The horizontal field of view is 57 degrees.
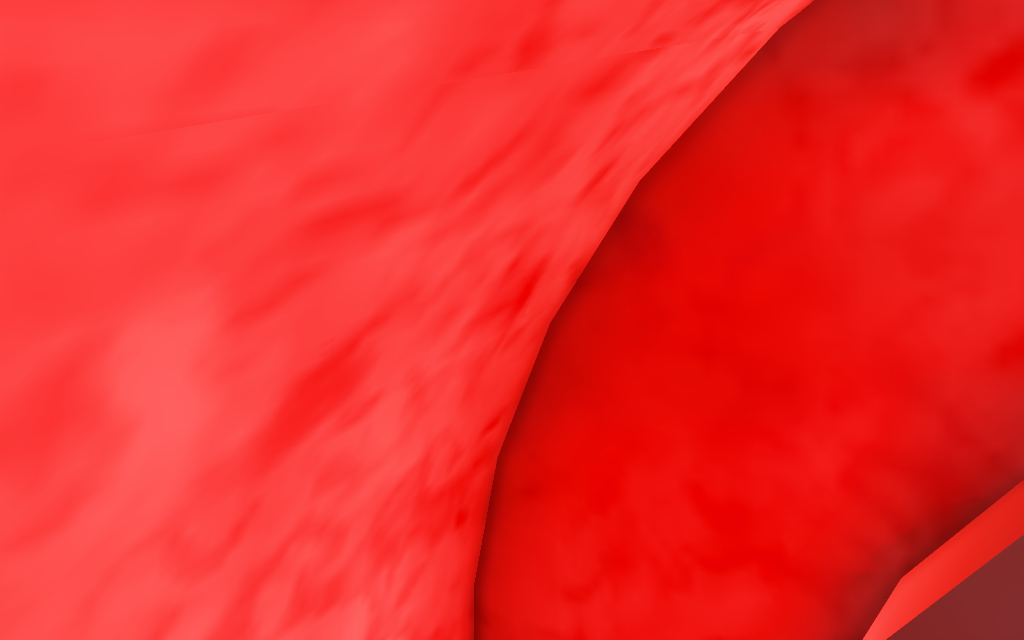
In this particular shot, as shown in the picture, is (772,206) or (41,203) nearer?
(41,203)

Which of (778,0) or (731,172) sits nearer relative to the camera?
(778,0)

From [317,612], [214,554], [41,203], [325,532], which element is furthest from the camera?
[317,612]

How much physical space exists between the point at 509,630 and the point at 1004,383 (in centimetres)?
21.6

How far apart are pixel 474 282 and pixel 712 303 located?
9.2 cm

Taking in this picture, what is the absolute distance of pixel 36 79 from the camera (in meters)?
0.086

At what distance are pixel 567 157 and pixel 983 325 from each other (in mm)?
129

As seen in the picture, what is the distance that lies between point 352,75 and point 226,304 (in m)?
0.050

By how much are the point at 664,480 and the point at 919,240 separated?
0.118 metres

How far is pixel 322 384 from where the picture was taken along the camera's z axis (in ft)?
0.699

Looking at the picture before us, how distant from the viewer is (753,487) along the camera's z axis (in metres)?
0.311

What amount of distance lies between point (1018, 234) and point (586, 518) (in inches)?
6.91

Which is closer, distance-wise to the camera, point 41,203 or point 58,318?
point 41,203

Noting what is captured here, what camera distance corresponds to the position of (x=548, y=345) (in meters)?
0.339

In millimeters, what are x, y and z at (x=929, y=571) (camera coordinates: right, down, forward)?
(121, 73, 273)

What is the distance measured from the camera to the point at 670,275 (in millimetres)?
306

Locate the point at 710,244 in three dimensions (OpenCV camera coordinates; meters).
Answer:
(0.062, -0.024, 0.296)

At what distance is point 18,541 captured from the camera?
157mm

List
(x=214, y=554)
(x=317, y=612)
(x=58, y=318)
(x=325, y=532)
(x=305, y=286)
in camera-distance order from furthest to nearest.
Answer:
(x=317, y=612)
(x=325, y=532)
(x=214, y=554)
(x=305, y=286)
(x=58, y=318)

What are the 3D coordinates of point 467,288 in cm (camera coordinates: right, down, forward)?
(-1.2, -0.8, 24.5)

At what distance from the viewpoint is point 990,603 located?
24.0 cm

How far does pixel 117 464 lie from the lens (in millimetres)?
166

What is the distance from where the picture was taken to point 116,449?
0.162 meters
